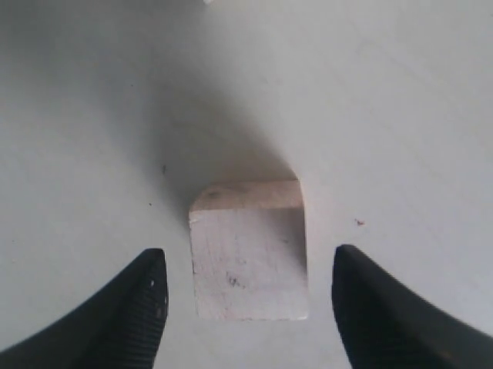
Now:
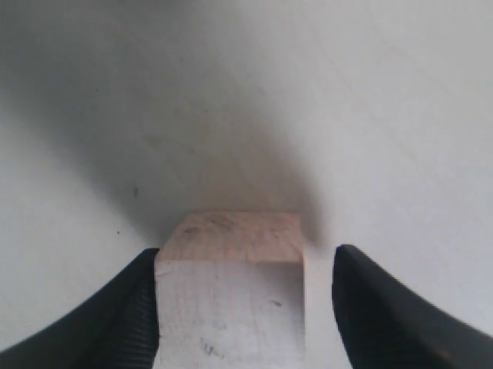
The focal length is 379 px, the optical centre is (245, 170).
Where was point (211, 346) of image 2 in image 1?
[234, 278]
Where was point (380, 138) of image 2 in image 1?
[363, 115]
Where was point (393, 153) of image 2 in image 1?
[374, 127]
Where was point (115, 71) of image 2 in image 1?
[145, 69]
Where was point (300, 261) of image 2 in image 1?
[301, 207]
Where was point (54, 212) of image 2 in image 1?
[95, 189]
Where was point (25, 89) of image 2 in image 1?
[71, 87]
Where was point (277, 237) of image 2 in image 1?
[283, 195]
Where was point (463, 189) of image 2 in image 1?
[433, 154]
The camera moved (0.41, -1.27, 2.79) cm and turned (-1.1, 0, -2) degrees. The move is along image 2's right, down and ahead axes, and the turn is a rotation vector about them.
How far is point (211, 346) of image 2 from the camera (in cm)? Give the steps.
In image 1: (234, 278)
Lens distortion: small
Without the rotation = (234, 278) rotated by (1.1, 0, 2) degrees = (230, 270)
Parallax in y = 270 - 346 = -76 px
Pixels from centre = 270 - 170 = 100 px
Depth = (focal length × move down - pixels from centre × move ahead) / parallax = (379 × (-1.27) - 100 × 2.79) / (-76) = (-481.33 - 279) / (-76) = -760.33 / (-76) = 10.0 cm
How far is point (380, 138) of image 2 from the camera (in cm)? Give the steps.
In image 1: (363, 115)
Lens distortion: small
Without the rotation = (363, 115) rotated by (1.1, 0, 2) degrees = (365, 112)
Parallax in y = 112 - 138 = -26 px
Pixels from centre = 112 - 170 = -58 px
Depth = (focal length × move down - pixels from centre × move ahead) / parallax = (379 × (-1.27) - (-58) × 2.79) / (-26) = (-481.33 - (-161.82)) / (-26) = -319.51 / (-26) = 12.3 cm
